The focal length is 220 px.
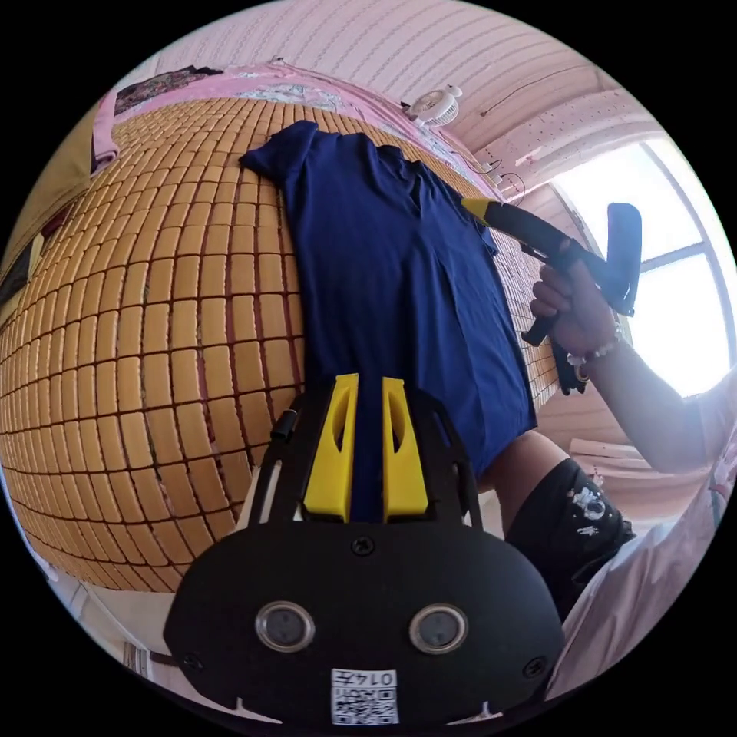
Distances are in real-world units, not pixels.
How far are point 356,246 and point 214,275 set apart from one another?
14.1 centimetres

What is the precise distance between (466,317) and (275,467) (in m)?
0.291

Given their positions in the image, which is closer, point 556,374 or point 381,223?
point 381,223

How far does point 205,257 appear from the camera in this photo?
0.124 m

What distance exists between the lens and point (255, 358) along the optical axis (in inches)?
5.44

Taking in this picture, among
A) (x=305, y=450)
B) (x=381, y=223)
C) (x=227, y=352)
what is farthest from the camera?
(x=381, y=223)

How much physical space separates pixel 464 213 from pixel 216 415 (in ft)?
1.780

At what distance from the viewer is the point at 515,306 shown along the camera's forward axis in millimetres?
415

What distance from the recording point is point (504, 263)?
1.480 feet

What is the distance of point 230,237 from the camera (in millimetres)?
137

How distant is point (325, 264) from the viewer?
7.06 inches

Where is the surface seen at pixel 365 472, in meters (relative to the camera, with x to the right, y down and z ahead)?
(-0.004, 0.077, 0.164)

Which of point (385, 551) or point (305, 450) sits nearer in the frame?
point (385, 551)

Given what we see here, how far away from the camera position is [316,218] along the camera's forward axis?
0.183 meters

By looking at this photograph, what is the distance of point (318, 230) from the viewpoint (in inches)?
7.14

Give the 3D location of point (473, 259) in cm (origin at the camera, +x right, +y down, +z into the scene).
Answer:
(18.5, -20.9, 33.0)

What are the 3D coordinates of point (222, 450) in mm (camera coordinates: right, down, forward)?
(-95, 48, 116)

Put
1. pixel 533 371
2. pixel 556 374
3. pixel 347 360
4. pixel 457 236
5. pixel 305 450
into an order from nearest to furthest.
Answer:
pixel 305 450
pixel 347 360
pixel 457 236
pixel 533 371
pixel 556 374

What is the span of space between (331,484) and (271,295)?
0.468 ft

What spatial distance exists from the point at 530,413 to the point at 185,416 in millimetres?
508

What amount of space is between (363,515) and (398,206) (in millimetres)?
377

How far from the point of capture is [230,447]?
0.120m
